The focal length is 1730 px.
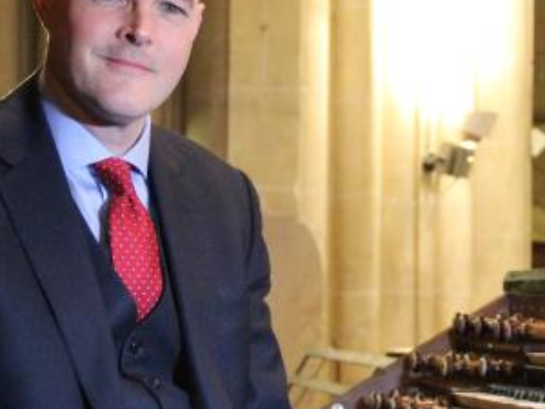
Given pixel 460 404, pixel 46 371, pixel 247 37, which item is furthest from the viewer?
pixel 247 37

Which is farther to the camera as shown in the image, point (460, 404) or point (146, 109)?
point (460, 404)

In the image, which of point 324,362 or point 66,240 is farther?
point 324,362

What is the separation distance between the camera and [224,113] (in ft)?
28.4

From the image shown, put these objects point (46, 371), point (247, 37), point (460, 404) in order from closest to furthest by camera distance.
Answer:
point (46, 371) < point (460, 404) < point (247, 37)

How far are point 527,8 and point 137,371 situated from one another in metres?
7.59

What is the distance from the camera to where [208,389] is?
2.35 metres

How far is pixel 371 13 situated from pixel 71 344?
6.97m

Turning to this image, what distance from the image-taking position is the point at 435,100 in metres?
9.22

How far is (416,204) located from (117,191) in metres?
6.88

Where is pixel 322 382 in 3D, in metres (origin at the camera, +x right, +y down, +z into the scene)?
(0.22, 0.78, 7.60)

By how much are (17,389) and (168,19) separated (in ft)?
1.75

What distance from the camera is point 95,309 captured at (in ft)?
7.42

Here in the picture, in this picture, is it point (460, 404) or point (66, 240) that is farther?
point (460, 404)

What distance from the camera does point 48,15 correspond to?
239 centimetres

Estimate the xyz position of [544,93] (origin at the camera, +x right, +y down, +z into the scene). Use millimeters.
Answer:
(2737, -1117, 17372)

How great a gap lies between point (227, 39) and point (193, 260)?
6.29m

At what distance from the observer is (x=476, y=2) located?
937 centimetres

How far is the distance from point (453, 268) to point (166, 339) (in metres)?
7.06

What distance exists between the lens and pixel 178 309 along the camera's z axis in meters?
2.37

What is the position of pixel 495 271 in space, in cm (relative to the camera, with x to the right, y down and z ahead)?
(123, 37, 957)

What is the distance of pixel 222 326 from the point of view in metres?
2.44

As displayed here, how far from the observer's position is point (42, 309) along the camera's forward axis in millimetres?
2247
